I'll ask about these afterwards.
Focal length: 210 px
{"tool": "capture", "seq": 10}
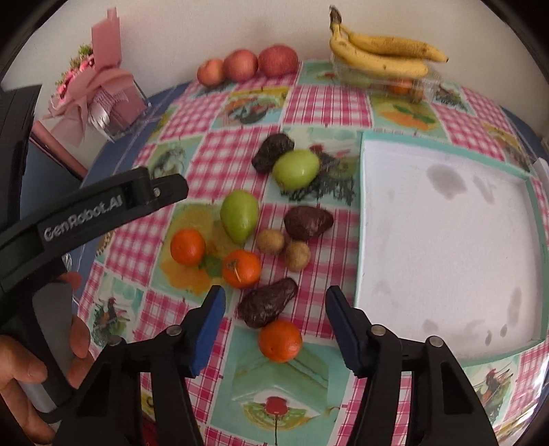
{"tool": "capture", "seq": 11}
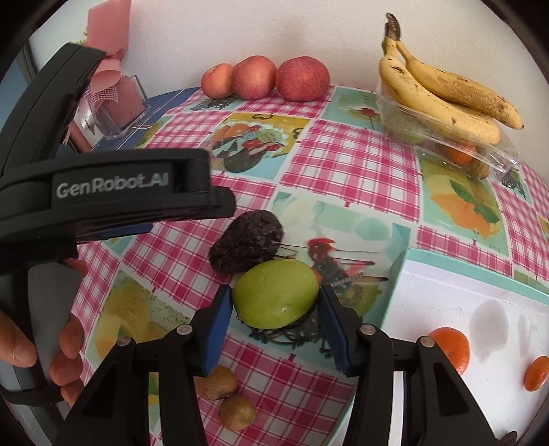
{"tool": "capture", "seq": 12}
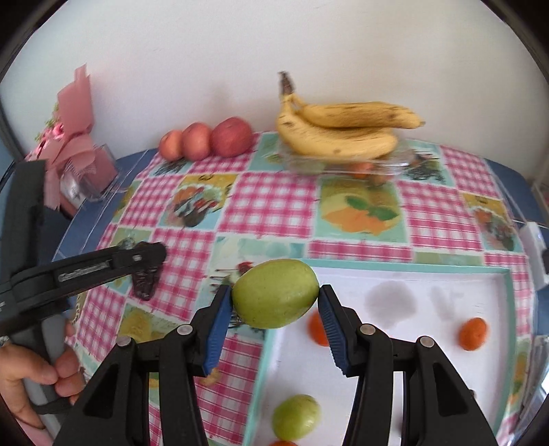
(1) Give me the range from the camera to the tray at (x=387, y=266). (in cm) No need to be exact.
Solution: 18
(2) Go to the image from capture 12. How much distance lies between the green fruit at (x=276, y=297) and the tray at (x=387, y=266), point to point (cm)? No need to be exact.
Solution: 13
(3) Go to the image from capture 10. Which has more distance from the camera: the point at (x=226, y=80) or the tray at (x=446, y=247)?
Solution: point at (x=226, y=80)
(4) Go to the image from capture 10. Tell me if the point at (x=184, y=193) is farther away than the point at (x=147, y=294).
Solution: No.
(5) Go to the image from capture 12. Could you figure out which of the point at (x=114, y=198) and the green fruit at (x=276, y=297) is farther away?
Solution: point at (x=114, y=198)
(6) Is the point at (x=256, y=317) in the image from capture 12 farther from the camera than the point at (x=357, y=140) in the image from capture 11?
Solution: No.
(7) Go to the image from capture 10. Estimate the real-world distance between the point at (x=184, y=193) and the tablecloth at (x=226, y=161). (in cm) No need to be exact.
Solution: 15
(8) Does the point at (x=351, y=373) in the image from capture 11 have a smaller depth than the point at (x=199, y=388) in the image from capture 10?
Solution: Yes.
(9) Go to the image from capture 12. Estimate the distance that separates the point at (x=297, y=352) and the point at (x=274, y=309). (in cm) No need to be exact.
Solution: 11
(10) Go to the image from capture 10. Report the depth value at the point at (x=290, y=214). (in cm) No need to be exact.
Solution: 18
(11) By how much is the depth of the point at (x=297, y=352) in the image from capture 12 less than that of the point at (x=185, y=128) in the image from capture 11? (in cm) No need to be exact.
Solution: 8
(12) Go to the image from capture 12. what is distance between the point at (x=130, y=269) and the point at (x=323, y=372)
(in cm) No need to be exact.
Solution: 19
